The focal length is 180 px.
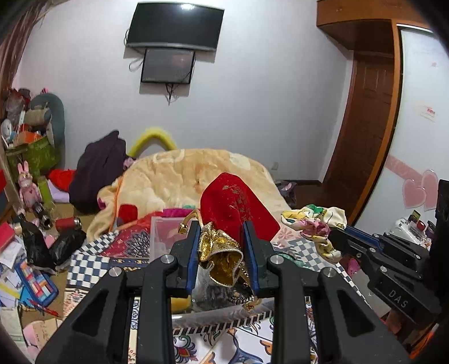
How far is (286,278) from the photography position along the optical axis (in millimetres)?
63

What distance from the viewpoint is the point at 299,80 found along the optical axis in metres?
1.495

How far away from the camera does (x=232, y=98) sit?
1429mm

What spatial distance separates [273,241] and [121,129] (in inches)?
57.36

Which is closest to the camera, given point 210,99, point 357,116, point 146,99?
point 146,99

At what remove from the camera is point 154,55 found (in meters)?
0.998

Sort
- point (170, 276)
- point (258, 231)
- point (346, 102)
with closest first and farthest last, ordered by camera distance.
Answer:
point (170, 276) → point (258, 231) → point (346, 102)

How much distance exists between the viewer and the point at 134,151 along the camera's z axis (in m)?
1.367

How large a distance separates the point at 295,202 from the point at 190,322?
1.724m

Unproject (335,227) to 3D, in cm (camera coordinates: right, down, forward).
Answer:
(10.7, 4.4, 14.1)

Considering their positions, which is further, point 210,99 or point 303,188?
point 303,188

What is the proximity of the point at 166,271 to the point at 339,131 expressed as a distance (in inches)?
98.02

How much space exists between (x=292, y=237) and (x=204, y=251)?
318 millimetres

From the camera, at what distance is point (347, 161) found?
1.795m

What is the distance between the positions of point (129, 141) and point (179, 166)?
2.971 feet

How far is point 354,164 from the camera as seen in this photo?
1679mm

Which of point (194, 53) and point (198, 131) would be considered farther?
point (198, 131)

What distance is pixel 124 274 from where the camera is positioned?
0.064 m

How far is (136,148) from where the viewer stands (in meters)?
1.364

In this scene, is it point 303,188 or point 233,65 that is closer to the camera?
point 233,65

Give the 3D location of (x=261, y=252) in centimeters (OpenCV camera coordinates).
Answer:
(1.9, 3.6, 8.4)

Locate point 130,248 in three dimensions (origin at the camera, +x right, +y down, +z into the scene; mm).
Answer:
(-204, 145, 323)

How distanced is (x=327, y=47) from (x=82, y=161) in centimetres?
251.6
